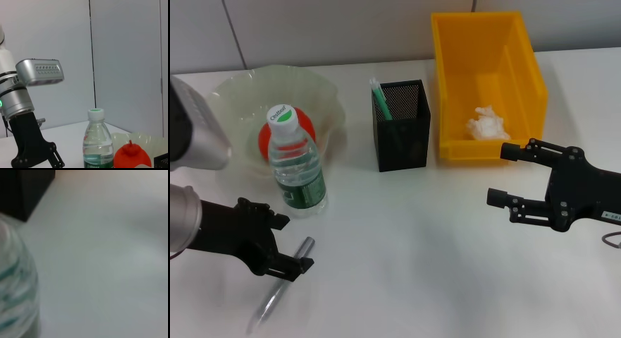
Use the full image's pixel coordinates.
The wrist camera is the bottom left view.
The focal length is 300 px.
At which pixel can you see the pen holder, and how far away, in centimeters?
[21,176], 24.4 centimeters

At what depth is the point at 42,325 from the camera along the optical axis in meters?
0.24

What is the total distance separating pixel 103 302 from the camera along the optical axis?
0.26 meters

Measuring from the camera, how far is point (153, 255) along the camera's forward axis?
11.46 inches

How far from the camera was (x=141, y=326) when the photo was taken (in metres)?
0.25

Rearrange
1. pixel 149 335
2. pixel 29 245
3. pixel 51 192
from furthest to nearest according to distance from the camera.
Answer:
1. pixel 51 192
2. pixel 29 245
3. pixel 149 335

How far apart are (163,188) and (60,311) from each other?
7.18 inches

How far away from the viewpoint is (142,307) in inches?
10.33

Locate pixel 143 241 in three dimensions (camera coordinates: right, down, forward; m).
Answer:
(0.057, -0.012, 0.298)

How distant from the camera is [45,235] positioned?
290 millimetres

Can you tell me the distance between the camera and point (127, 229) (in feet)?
1.00

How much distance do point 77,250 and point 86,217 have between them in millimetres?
41

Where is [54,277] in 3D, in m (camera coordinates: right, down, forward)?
(-0.027, 0.021, 0.267)

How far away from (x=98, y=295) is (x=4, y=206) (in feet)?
0.40

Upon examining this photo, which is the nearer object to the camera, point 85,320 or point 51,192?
point 85,320

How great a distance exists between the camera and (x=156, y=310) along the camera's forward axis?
0.26 m

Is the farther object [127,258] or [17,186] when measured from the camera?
[127,258]

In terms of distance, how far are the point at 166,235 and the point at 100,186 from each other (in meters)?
0.09
